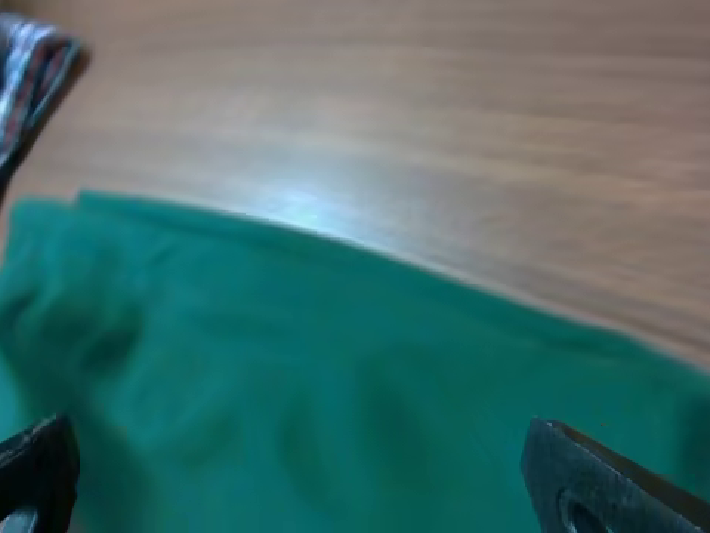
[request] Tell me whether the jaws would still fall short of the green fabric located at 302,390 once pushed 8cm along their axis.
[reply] Yes.
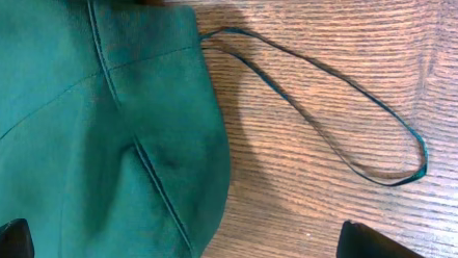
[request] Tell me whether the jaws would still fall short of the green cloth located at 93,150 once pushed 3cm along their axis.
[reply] Yes.
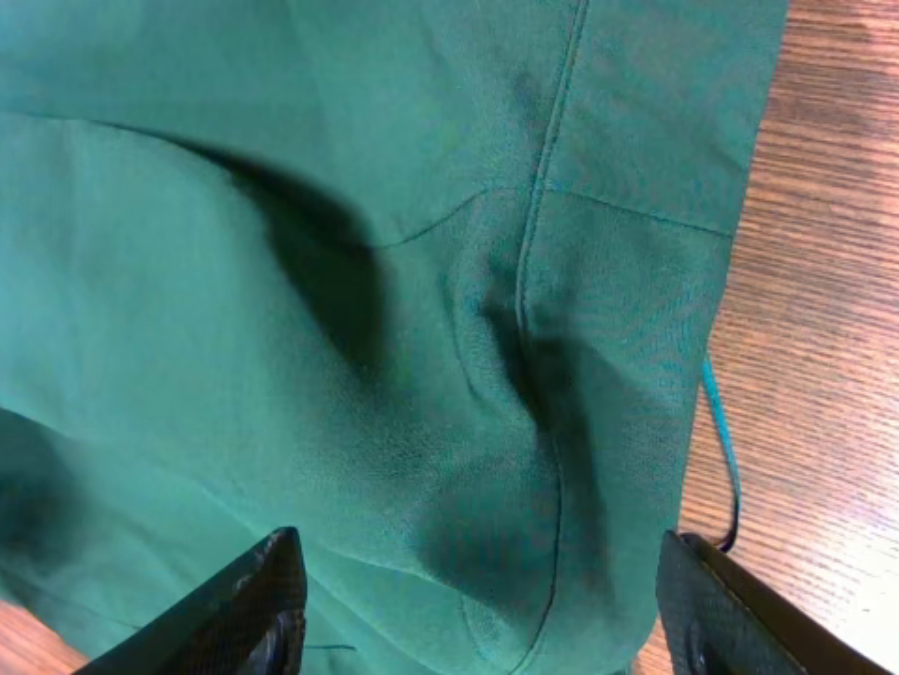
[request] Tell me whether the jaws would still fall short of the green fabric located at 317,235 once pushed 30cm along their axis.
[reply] No.
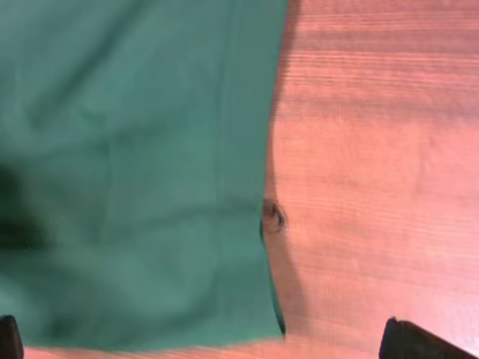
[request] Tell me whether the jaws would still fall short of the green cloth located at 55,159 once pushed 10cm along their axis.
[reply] Yes.
